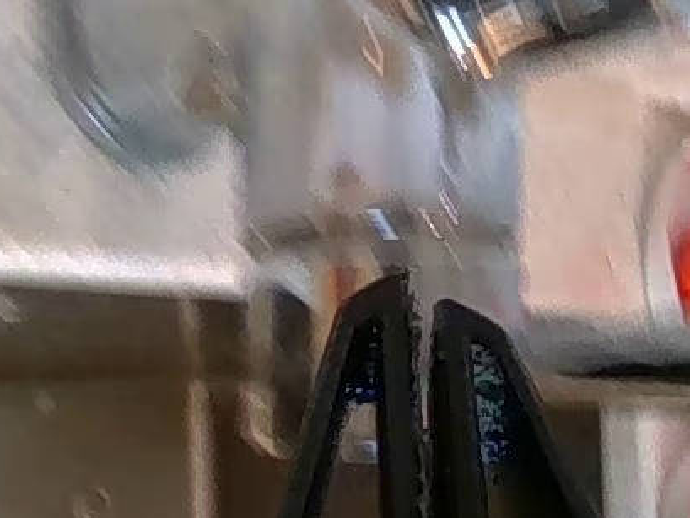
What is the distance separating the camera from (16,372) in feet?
1.439

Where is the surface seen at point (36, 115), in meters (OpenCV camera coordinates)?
(-0.063, -0.028, 0.224)

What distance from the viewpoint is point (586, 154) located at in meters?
0.432

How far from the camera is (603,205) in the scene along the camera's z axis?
443 millimetres

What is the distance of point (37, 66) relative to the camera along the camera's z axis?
22.6cm

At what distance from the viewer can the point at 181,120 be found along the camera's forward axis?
23.2 cm

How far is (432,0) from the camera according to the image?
19.8cm

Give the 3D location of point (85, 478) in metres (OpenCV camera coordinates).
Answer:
(-0.112, 0.094, 0.462)

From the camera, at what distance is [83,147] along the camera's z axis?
9.18 inches

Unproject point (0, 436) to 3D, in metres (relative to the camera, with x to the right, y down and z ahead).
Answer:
(-0.138, 0.071, 0.431)

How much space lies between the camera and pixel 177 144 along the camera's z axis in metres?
0.243

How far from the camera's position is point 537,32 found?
201 mm

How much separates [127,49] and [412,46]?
0.065 metres
